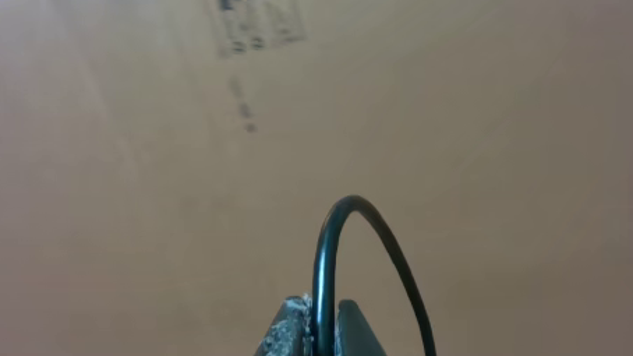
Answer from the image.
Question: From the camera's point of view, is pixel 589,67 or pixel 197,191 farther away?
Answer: Pixel 197,191 is farther.

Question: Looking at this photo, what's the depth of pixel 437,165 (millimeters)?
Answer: Around 551 millimetres.

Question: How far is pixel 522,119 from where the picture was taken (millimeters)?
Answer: The camera is 504 millimetres from pixel 522,119.

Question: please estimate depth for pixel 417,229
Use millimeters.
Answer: 601 millimetres from the camera.

